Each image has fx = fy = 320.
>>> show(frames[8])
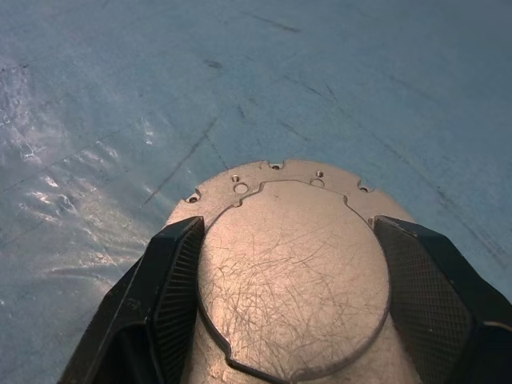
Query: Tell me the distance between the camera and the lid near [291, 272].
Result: 87 mm
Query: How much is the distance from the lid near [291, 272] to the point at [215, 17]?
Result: 174 mm
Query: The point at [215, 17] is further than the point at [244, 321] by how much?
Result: 117 mm
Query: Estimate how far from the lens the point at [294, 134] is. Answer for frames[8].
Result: 156 mm
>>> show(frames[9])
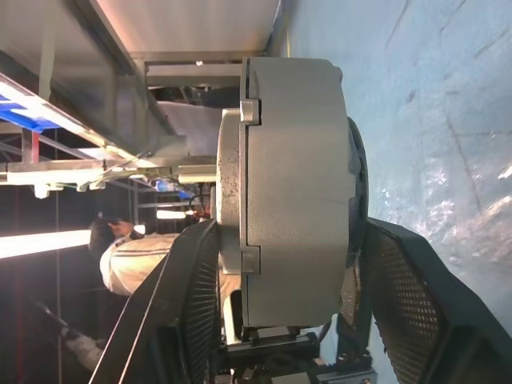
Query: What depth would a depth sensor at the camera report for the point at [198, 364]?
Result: 70 mm
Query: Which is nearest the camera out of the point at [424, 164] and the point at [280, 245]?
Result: the point at [280, 245]
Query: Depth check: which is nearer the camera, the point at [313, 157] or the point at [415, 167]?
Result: the point at [313, 157]
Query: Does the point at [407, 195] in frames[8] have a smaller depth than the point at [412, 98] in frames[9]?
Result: yes
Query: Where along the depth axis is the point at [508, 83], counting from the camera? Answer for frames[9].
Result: 147 mm
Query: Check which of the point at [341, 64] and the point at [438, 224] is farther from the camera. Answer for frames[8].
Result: the point at [341, 64]
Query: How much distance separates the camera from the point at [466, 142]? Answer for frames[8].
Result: 163 mm
